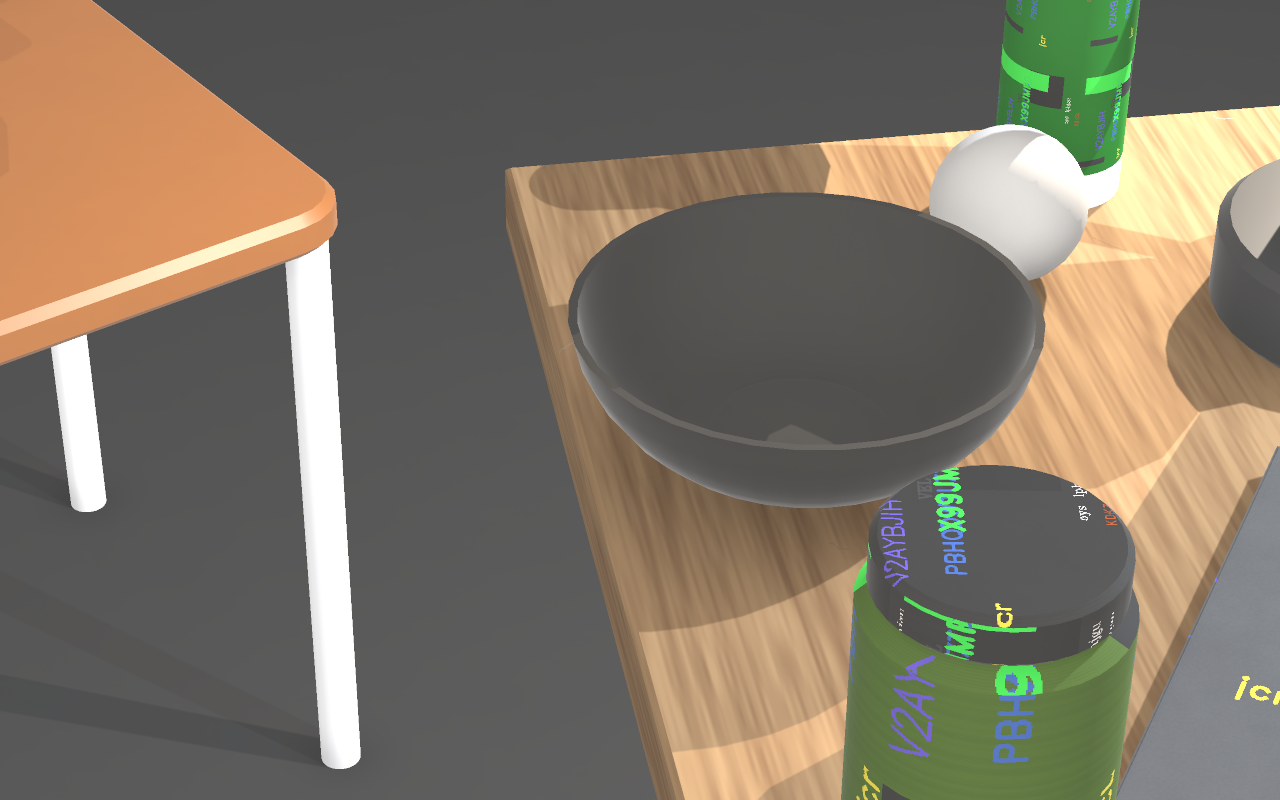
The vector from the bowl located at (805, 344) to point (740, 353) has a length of 2.3 centimeters.
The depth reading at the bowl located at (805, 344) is 100.5 centimeters.
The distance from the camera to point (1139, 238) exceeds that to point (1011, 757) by 38.6 centimeters.
